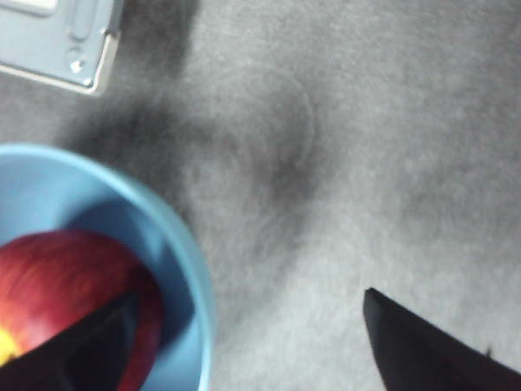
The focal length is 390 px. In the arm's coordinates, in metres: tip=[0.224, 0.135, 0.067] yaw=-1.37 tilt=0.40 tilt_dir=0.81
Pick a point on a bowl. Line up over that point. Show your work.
Bowl: at (25, 187)
Where the gripper would land: (275, 273)
Error right in the picture ≈ -0.095 m
Error up in the picture ≈ 0.035 m
Picture right, in the arm's axes = (cos(yaw), sin(yaw)) = (cos(-1.37), sin(-1.37)) = (0.199, -0.980)
Picture up, in the arm's axes = (-sin(yaw), cos(yaw)) = (0.980, 0.199)
Move = error right * picture right + error up * picture up = -0.095 * (0.199, -0.980) + 0.035 * (0.980, 0.199) = (0.015, 0.100) m
Target = tip + move = (0.224, 0.135) + (0.015, 0.100) = (0.239, 0.235) m
Distance to move = sqrt(0.015^2 + 0.100^2) = 0.101 m
Lined up before the move (within 0.02 m)? 0.101 >= 0.02, so no
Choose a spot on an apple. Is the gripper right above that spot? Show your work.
Apple: at (46, 279)
Where the gripper would land: (275, 273)
Error right in the picture ≈ -0.056 m
Error up in the picture ≈ 0.008 m
Picture right, in the arm's axes = (cos(yaw), sin(yaw)) = (cos(-1.37), sin(-1.37)) = (0.199, -0.980)
Picture up, in the arm's axes = (-sin(yaw), cos(yaw)) = (0.980, 0.199)
Move = error right * picture right + error up * picture up = -0.056 * (0.199, -0.980) + 0.008 * (0.980, 0.199) = (-0.003, 0.056) m
Target = tip + move = (0.224, 0.135) + (-0.003, 0.056) = (0.221, 0.191) m
Distance to move = sqrt((-0.003)^2 + 0.056^2) = 0.056 m
Lined up (within 0.02 m)? 0.056 >= 0.02, so no
